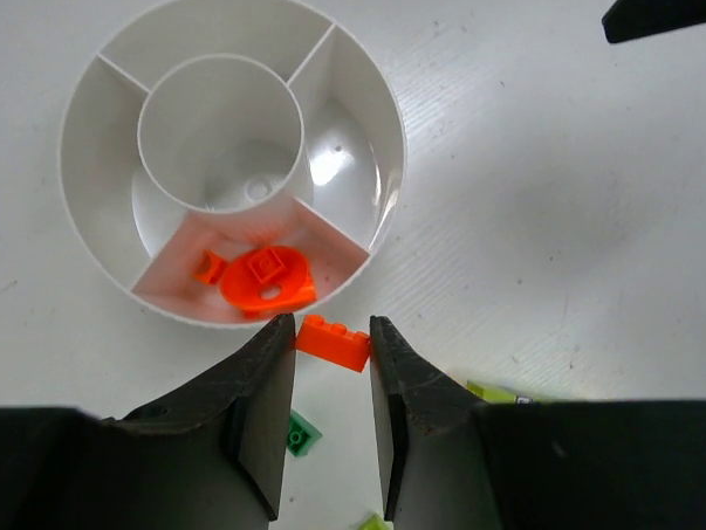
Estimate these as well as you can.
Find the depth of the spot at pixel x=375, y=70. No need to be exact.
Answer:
Its depth is about 20 cm.
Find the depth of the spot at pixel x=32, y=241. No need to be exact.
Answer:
Its depth is about 28 cm.
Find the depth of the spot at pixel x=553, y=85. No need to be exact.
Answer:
Its depth is about 31 cm.
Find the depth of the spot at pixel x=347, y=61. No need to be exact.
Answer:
Its depth is about 22 cm.
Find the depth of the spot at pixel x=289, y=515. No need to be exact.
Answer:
Its depth is about 27 cm.
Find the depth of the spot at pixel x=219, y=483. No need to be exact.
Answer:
Its depth is about 6 cm.
